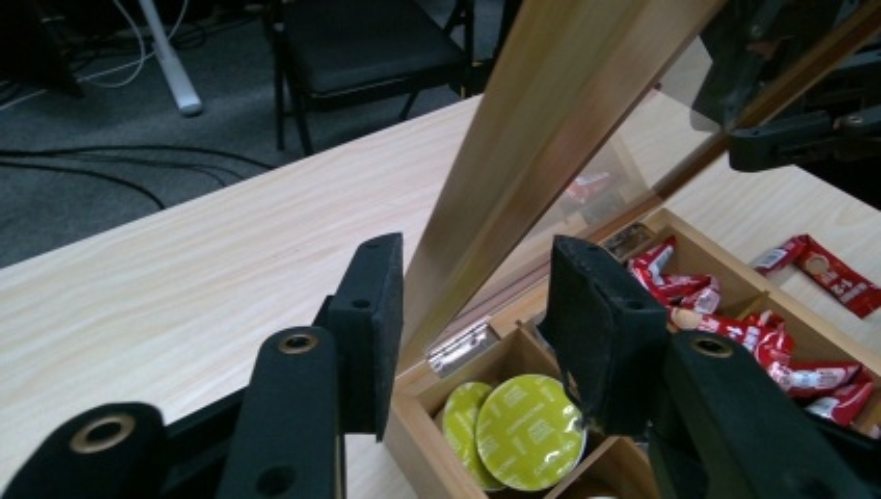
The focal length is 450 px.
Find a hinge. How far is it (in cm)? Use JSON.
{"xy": [472, 342], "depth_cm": 23.1}
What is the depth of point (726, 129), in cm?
24.2
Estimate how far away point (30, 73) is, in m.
1.28
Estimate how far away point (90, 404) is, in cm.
26.8
